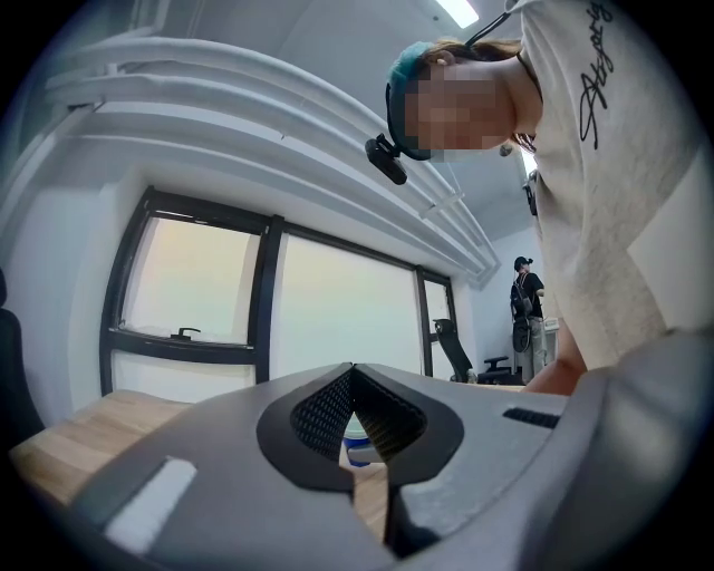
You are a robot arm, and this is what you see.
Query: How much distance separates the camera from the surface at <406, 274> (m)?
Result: about 1.93 m
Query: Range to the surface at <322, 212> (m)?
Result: about 1.08 m
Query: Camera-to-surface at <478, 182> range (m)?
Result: about 2.31 m
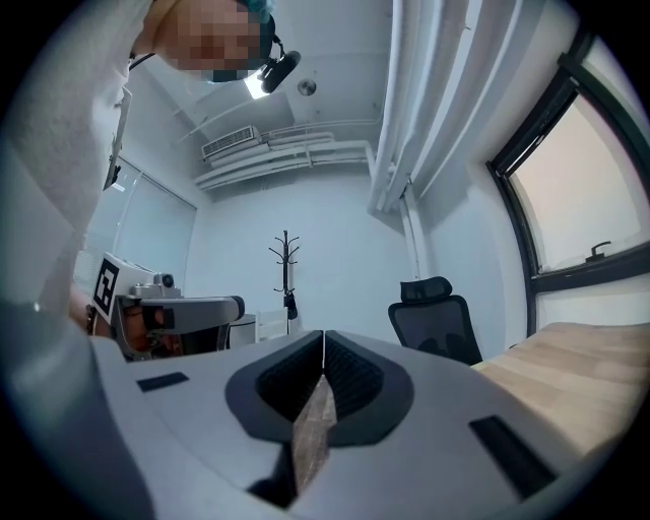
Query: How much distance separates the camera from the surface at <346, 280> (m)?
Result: about 1.75 m
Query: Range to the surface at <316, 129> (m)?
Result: about 1.81 m
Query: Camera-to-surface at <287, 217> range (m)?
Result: about 2.05 m
